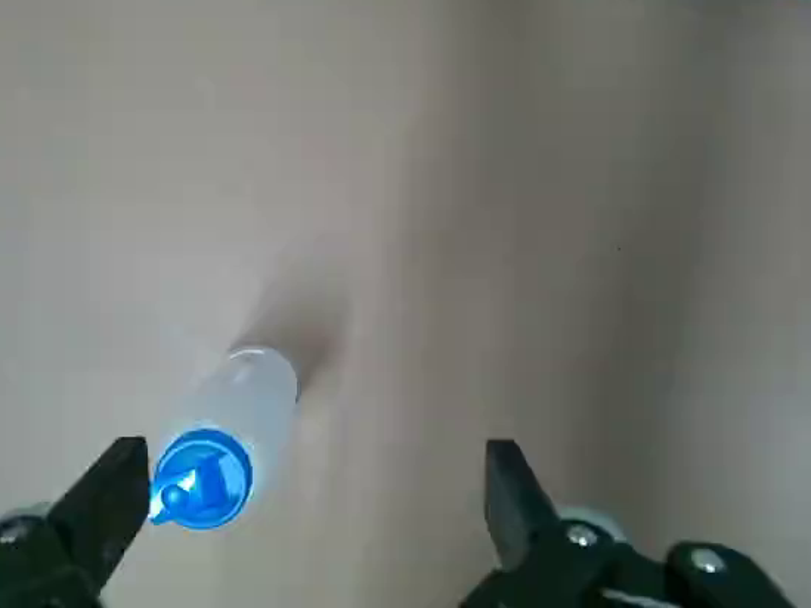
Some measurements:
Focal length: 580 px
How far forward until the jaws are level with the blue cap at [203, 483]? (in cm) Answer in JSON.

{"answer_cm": 19.3}

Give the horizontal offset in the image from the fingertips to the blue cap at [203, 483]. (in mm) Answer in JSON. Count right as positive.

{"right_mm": -89}

